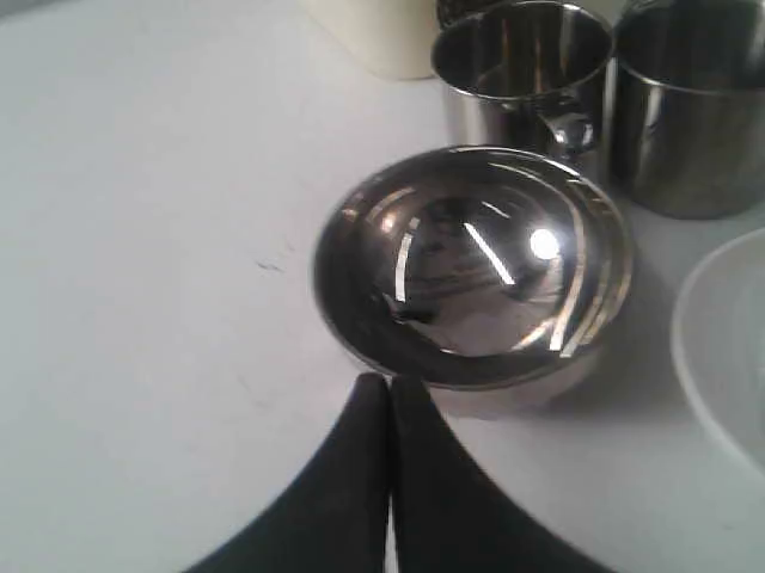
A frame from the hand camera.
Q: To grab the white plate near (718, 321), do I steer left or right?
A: right
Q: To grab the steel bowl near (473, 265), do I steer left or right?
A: right
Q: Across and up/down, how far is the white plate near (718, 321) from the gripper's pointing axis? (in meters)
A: right: 0.133 and down: 0.035
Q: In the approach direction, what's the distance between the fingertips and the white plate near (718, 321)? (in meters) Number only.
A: 0.113
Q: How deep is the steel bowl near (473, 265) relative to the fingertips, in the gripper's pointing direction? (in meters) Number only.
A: 0.136
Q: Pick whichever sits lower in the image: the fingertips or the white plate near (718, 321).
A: the fingertips
